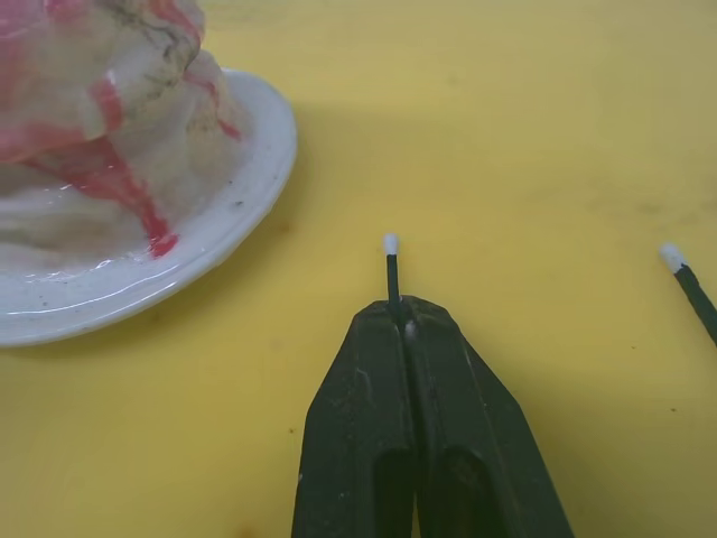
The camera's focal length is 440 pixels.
**i need the depth for the spot at (230,502)
Give it in mm. Roughly is fine. Just the number.**
82

**i need the depth for the spot at (335,238)
Give it in mm. Roughly is fine. Just the number.**
122

**i need the depth for the spot at (2,441)
Give it in mm. Roughly is fine. Just the number.**
96

**i need the depth for the spot at (18,194)
Give it in mm. Roughly is fine. Just the number.**
96

**i need the depth for the spot at (273,508)
Give it in mm. Roughly is fine. Just the number.**
81

**i need the depth for the spot at (309,300)
Give it in mm. Roughly is fine. Just the number.**
109

